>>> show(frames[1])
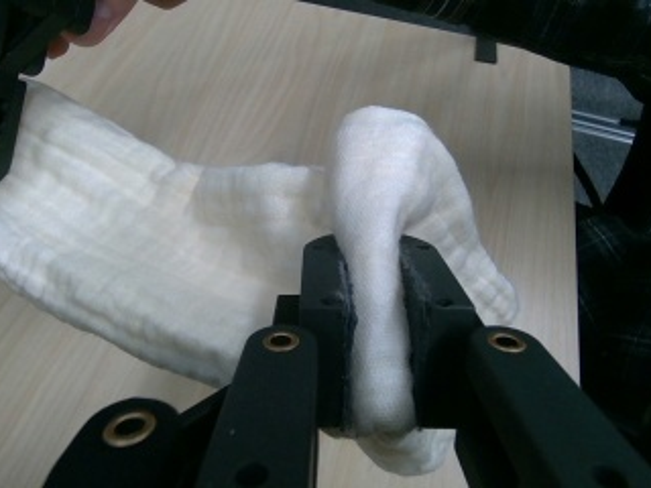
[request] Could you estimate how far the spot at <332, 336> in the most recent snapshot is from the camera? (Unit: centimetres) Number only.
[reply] 8.0
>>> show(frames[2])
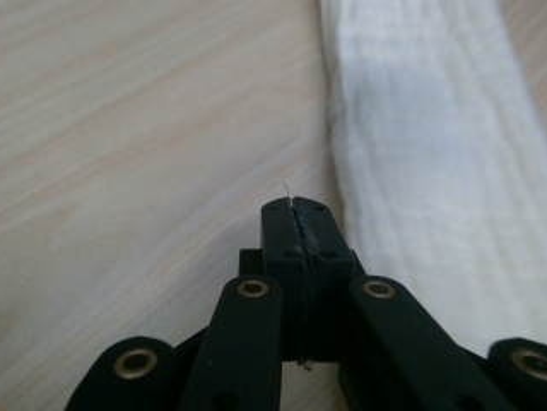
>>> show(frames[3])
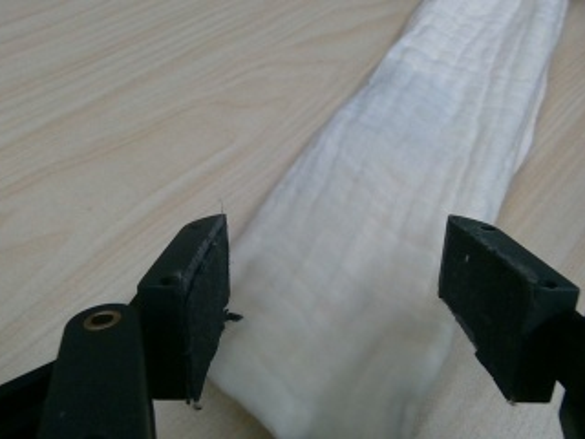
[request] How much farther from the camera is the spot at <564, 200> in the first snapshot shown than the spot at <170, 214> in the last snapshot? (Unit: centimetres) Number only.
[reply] 20.3
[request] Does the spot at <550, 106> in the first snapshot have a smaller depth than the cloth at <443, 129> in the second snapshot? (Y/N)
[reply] N
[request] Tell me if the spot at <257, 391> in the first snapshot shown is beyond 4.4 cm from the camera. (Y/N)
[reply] Y
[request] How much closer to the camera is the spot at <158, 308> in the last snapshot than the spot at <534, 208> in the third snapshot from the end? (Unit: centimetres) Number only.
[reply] 27.7
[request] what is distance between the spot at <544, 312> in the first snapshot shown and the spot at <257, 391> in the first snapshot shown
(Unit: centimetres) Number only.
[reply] 29.0
